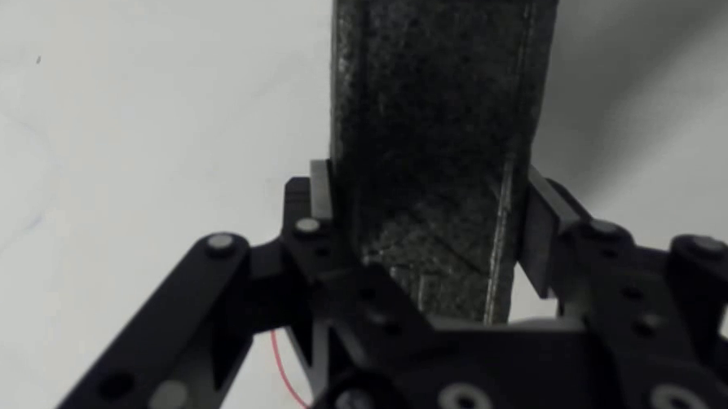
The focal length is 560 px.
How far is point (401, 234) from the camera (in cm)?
15.0
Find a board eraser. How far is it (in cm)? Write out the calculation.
Pixel: (442, 22)
Endpoints: (332, 118), (529, 147)
Span in pixels = sqrt((529 - 332)**2 + (147 - 118)**2) = 199 px
Physical span ~ 5.1 cm
Distance = focal length * physical span / span in pixels = 560 * 5.1 / 199 = 14.4 cm
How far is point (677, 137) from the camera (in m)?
0.237
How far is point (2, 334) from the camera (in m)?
0.283
